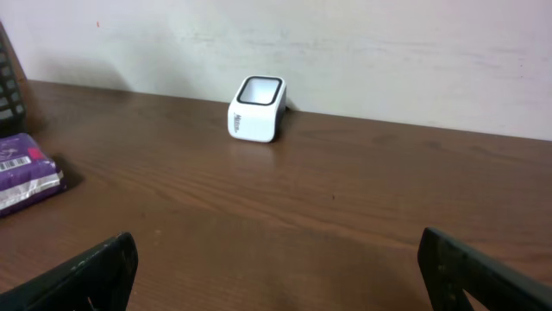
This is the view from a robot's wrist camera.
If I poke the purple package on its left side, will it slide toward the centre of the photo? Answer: Yes
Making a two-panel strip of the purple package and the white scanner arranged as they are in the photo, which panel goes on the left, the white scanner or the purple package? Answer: The purple package
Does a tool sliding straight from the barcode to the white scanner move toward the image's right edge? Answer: Yes
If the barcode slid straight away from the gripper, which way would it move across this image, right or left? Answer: Left
